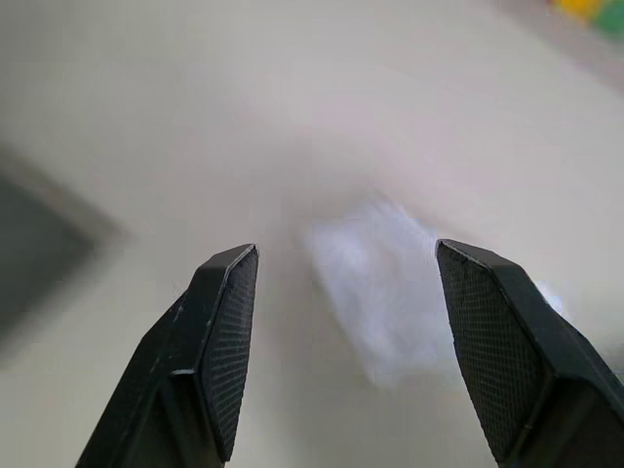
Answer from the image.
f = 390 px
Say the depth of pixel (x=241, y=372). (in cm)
Somewhere near 7.9 cm.
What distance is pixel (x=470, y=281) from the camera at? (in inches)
3.2 in, roughly.
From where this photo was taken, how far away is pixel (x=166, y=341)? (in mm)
Looks like 62 mm.
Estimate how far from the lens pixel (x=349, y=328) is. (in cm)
14.0 cm, roughly.
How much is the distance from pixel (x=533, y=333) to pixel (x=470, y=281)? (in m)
About 0.021 m apart.
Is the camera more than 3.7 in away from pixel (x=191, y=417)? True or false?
false
